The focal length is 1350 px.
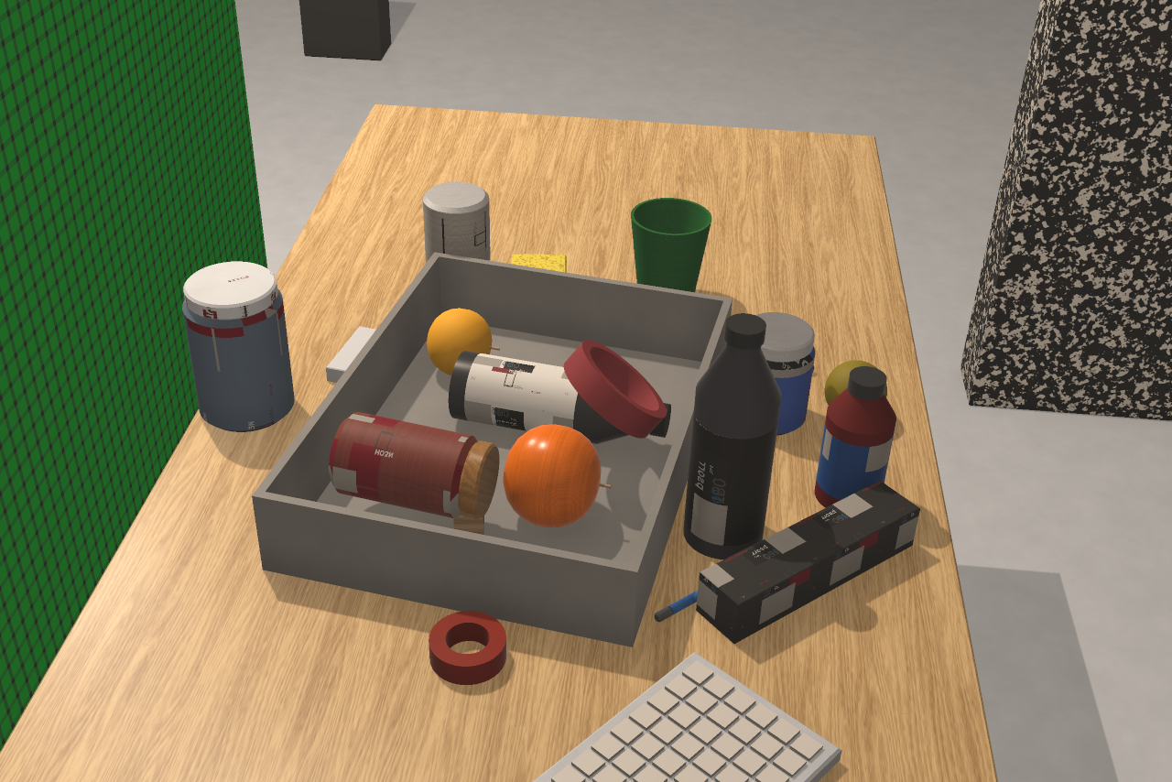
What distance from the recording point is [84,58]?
4.462 feet

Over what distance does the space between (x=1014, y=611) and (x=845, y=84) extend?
7.098 feet

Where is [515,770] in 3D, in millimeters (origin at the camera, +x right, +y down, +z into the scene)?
(-47, 256, 912)

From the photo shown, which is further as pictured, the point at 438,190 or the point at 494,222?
the point at 494,222

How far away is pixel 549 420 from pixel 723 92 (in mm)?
2818

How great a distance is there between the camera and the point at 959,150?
354.3 cm

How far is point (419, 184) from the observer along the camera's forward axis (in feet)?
5.368

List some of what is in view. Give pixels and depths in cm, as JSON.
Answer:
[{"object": "jar", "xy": [238, 346], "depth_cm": 115.9}]

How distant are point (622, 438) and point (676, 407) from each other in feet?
0.236

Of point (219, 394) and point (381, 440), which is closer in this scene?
point (381, 440)

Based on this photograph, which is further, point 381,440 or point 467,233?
point 467,233

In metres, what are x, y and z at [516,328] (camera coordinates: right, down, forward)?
(-0.069, -0.063, 1.361)

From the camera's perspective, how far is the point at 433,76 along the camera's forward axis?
3868mm

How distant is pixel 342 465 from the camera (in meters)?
1.058

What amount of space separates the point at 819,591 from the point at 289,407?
0.505 metres

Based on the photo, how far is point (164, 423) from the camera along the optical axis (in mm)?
1649

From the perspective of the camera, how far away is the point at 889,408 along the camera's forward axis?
1104 mm

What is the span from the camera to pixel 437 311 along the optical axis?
1.361 meters
